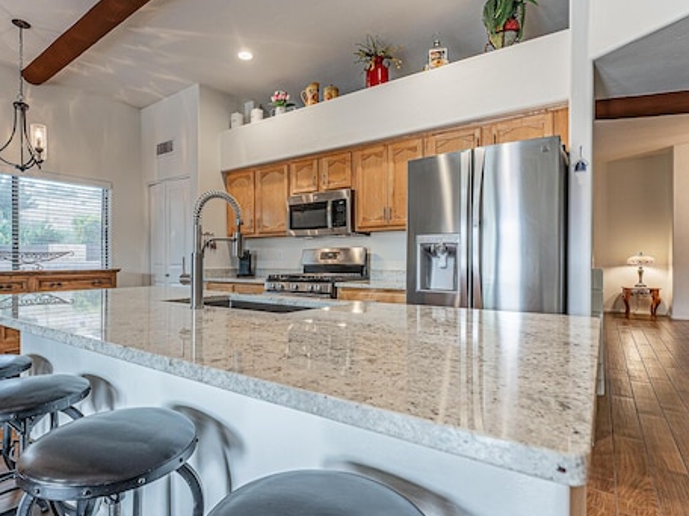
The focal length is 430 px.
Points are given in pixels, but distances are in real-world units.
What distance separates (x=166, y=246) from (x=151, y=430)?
4336mm

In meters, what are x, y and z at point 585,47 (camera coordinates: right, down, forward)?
(1.49, -1.31, 2.78)

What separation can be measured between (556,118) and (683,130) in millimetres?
5145

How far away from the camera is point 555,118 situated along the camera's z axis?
299cm

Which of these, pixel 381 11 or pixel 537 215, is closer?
pixel 537 215

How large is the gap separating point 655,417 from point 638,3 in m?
2.60

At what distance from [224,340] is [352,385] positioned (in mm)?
466

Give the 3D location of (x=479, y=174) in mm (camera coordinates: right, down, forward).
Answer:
(854, -530, 2791)

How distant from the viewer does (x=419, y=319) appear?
1.42 metres

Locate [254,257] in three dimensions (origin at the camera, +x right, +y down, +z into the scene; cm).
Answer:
(-110, 0, 511)

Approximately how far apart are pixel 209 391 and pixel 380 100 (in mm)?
3174

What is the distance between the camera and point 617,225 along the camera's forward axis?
346 inches

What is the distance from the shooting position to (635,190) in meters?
8.64

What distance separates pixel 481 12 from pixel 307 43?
1418 mm

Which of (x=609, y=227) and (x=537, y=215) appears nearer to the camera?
(x=537, y=215)

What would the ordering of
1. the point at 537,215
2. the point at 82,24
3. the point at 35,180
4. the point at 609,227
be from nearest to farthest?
1. the point at 537,215
2. the point at 82,24
3. the point at 35,180
4. the point at 609,227

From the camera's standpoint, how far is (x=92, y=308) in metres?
1.58

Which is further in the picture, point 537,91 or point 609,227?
point 609,227

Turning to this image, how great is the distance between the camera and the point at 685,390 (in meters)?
3.61

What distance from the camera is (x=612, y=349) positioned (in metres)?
5.21

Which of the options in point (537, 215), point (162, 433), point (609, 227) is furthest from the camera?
point (609, 227)

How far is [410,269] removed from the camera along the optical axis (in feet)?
10.1

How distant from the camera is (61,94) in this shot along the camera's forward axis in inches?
175
